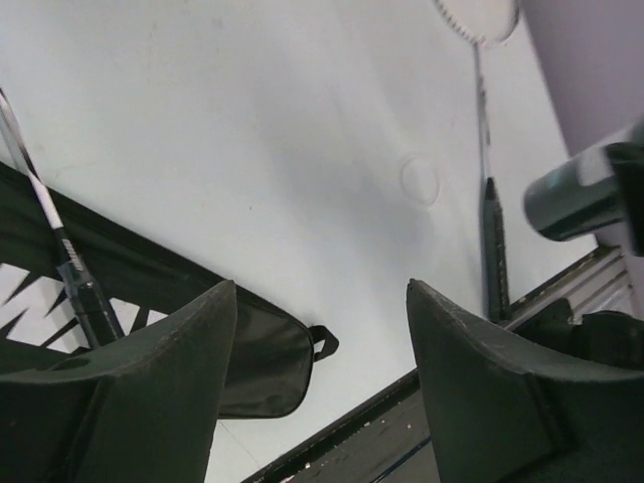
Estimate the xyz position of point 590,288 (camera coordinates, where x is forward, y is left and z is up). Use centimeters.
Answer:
(64.6, -44.0, -7.2)

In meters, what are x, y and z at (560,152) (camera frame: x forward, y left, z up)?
(0.666, -0.403, 0.158)

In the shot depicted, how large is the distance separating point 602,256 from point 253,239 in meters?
0.63

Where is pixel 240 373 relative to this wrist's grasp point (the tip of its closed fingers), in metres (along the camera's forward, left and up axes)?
(0.206, 0.075, -0.099)

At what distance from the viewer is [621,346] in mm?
443

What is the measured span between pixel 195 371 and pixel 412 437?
0.41m

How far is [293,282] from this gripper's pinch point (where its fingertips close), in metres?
0.26

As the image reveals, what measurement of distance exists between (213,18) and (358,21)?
187mm

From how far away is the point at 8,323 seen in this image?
0.28 m

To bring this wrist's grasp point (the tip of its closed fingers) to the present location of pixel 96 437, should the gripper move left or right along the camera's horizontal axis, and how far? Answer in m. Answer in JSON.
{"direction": "left", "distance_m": 0.034}

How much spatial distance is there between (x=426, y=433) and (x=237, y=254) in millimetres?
303

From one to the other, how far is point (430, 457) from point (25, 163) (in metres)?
0.49

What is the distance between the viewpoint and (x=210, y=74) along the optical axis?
1.277 feet

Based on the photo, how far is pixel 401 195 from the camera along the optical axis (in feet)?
1.60

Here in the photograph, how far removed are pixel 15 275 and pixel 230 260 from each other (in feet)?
0.54

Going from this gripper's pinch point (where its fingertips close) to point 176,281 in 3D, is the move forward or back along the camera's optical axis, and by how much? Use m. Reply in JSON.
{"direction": "forward", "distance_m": 0.192}

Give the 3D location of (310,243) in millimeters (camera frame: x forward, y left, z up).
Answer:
(419, 16, 2)

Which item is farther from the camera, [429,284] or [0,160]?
[429,284]

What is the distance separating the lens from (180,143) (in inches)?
14.45

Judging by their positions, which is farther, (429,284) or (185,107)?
(429,284)

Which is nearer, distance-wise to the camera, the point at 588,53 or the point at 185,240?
the point at 185,240

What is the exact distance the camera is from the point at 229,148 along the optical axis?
0.39 metres

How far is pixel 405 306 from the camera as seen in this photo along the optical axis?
46.9cm

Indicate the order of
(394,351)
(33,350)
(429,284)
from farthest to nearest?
1. (429,284)
2. (394,351)
3. (33,350)

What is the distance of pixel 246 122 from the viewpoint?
40.1 cm

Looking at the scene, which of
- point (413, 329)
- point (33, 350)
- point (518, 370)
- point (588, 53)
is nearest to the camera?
point (518, 370)

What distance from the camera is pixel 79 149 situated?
1.071 feet
